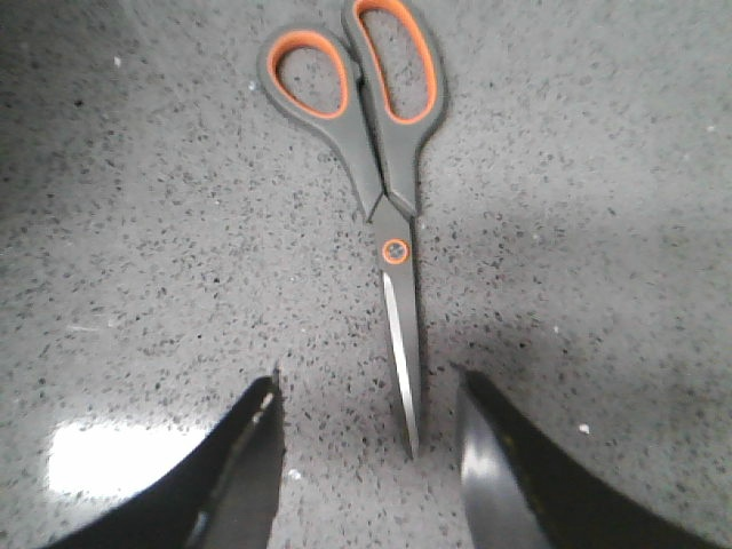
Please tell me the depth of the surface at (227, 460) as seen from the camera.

8.2 centimeters

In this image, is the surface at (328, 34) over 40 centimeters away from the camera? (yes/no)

no

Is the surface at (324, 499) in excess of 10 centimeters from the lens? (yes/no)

yes

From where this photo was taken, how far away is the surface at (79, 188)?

23.9 centimeters

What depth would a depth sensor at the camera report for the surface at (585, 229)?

24.8 centimeters

